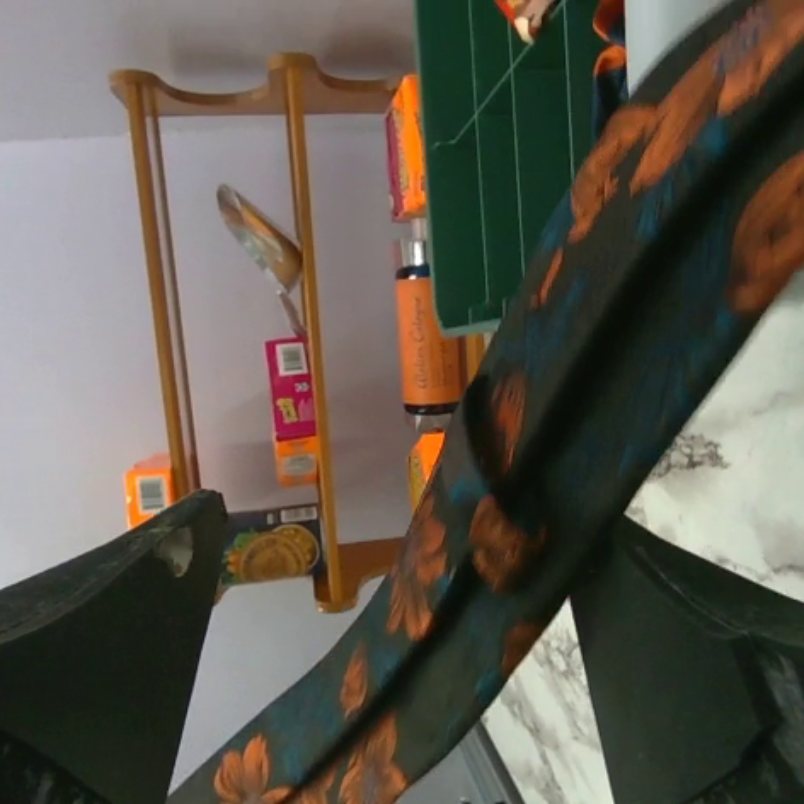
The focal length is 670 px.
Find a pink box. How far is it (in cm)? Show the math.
Location: (285, 353)
Endpoints: (286, 339), (295, 438)
Size in the image = √((295 − 286)² + (438 − 339)²) = 99 px
True size ≈ 9.9 cm
Distance from the camera = focal length × true size / size in the image = 670 × 9.9 / 99 = 67.0 cm
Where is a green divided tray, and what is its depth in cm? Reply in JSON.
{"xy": [520, 89], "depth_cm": 30.1}
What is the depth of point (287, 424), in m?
0.624
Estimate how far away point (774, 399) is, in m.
0.252
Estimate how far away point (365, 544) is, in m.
0.763
